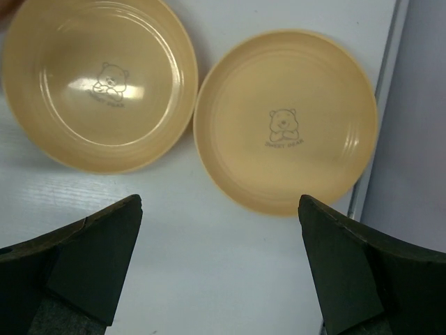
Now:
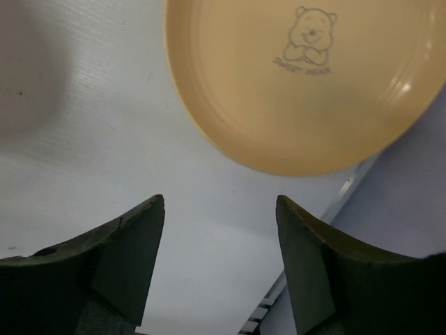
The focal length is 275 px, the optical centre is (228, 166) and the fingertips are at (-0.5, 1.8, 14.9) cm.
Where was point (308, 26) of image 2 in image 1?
[279, 119]
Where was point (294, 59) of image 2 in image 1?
[277, 140]
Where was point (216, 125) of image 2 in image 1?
[238, 192]
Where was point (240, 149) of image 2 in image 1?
[259, 203]
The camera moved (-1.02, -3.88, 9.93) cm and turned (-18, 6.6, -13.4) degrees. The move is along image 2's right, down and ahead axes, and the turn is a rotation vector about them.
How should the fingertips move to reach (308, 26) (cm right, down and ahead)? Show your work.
Match in image 1: (279, 119)
Lens distortion: small
Without the rotation = (279, 119) rotated by (18, -6.6, 13.4) degrees = (271, 35)
Shift in x = 271 - 308 = -37 px
Pixels from centre = 271 - 228 = 43 px
Depth = (focal length * move right - pixels from centre * move ahead) / shift = (275 * (-1.02) - 43 * 9.93) / (-37) = (-280.5 - 426.99) / (-37) = -707.49 / (-37) = 19.1 cm
Right of the camera = (x - centre x) * depth / focal length = (308 - 228) * 19.1 / 275 = 5.6 cm
Down from the camera = (y - centre y) * depth / focal length = (26 - 166) * 19.1 / 275 = -9.7 cm
From the fingertips = (right, down, depth) - fingertips = (5.6, -9.7, 19.1) - (-0.5, 1.8, 14.9) = (6.1, -11.5, 4.2) cm
If I closed now, would that point be between the fingertips? no
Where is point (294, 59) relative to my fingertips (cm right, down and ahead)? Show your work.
Match in image 1: (277, 140)
Lens distortion: small
Without the rotation = (277, 140) rotated by (18, -6.6, 13.4) degrees = (263, 59)
Shift in x = 263 - 294 = -31 px
Pixels from centre = 263 - 228 = 35 px
Depth = (focal length * move right - pixels from centre * move ahead) / shift = (275 * (-1.02) - 35 * 9.93) / (-31) = (-280.5 - 347.55) / (-31) = -628.05 / (-31) = 20.3 cm
Right of the camera = (x - centre x) * depth / focal length = (294 - 228) * 20.3 / 275 = 4.9 cm
Down from the camera = (y - centre y) * depth / focal length = (59 - 166) * 20.3 / 275 = -7.9 cm
From the fingertips = (right, down, depth) - fingertips = (4.9, -7.9, 20.3) - (-0.5, 1.8, 14.9) = (5.4, -9.7, 5.4) cm
If I closed now, would that point be between the fingertips? no
